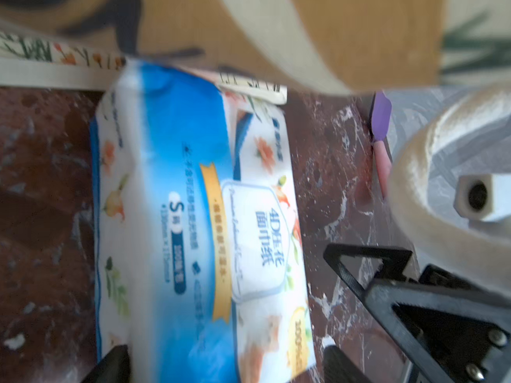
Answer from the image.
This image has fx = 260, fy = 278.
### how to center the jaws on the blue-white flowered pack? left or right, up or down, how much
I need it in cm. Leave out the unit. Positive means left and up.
[0.9, 2.2]

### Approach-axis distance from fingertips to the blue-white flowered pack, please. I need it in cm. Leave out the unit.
0.6

